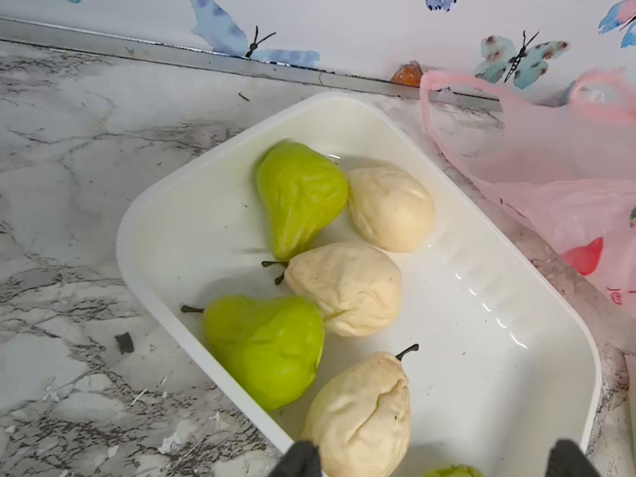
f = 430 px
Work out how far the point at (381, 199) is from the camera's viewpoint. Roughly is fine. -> About 36cm.
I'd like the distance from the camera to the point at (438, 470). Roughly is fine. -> About 31cm.
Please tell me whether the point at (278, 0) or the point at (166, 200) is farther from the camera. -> The point at (278, 0).
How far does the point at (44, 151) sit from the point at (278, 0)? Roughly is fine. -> About 23cm.
